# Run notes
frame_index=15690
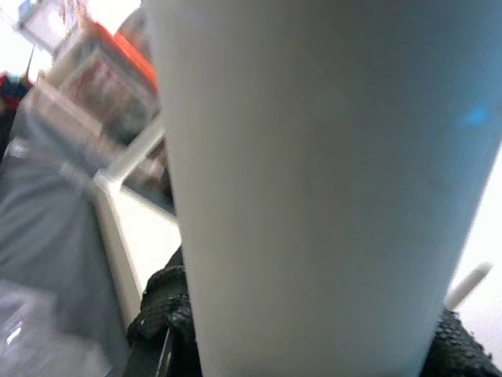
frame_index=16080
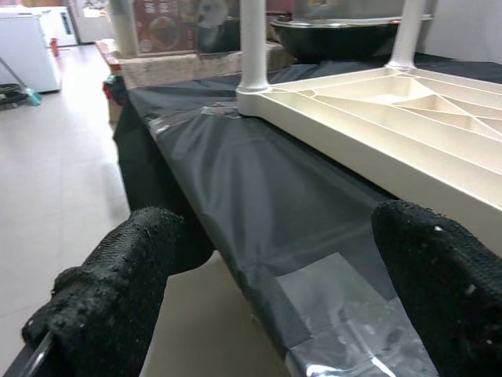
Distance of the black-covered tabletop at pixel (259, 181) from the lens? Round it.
about 32 cm
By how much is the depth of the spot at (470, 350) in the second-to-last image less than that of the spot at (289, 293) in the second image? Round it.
14 cm
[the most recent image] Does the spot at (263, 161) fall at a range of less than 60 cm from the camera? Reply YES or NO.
YES
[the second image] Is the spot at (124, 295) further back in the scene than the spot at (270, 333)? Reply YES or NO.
NO
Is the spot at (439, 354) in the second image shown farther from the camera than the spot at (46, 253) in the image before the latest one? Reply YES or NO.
NO
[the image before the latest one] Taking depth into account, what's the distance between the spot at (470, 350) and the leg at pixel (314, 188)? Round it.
about 5 cm
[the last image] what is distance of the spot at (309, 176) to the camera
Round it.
about 32 cm
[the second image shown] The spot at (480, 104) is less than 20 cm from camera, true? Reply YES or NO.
NO
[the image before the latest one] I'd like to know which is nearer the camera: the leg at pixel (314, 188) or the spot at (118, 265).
the leg at pixel (314, 188)
